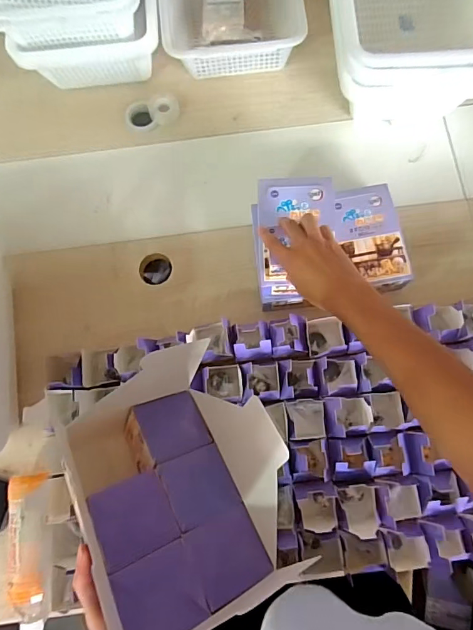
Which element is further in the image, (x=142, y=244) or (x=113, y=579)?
(x=142, y=244)

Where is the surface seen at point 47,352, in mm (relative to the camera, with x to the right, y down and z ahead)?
(-320, 64, 744)

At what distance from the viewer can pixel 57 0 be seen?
70.2 centimetres

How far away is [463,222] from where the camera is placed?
30.46 inches

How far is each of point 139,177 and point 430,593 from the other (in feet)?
4.24

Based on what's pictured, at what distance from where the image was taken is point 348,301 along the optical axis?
44.7 cm

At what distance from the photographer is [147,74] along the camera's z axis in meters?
0.86

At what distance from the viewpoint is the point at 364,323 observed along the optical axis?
16.33 inches

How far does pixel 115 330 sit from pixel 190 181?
1.030 ft

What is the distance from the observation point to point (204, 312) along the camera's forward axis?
0.76 metres

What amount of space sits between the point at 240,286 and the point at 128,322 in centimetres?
21.2

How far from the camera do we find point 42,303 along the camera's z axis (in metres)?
0.78

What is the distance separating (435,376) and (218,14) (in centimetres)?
87.4

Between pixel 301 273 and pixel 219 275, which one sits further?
pixel 219 275

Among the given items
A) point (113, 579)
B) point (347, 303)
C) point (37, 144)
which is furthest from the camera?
point (37, 144)

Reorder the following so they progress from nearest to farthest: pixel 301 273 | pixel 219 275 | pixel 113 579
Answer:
pixel 113 579 → pixel 301 273 → pixel 219 275

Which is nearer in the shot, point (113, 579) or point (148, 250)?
point (113, 579)

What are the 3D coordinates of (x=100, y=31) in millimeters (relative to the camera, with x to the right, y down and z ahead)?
(-237, -499, 751)

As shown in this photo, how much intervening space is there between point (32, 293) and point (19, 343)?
3.65 inches

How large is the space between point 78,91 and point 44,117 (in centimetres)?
9.0

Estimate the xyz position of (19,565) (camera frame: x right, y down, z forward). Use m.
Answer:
(-0.316, 0.368, 0.646)

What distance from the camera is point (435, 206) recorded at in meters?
0.79

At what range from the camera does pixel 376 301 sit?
41.9 centimetres
